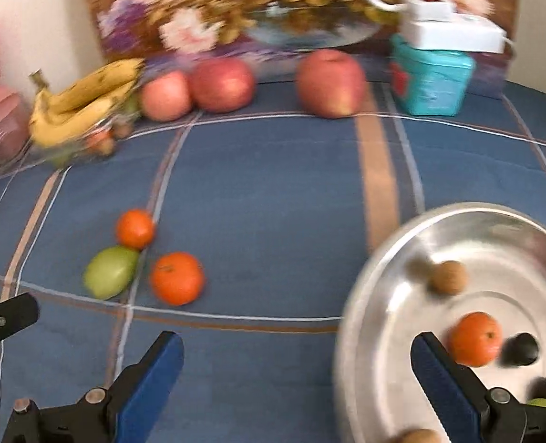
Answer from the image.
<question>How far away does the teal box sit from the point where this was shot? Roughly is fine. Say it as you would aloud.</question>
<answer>Twenty-five centimetres</answer>
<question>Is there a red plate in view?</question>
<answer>No</answer>
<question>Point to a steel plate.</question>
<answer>(534, 268)</answer>
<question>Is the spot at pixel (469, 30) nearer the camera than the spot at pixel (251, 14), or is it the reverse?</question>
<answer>The spot at pixel (469, 30)</answer>
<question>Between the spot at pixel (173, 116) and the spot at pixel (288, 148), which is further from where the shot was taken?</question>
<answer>The spot at pixel (173, 116)</answer>
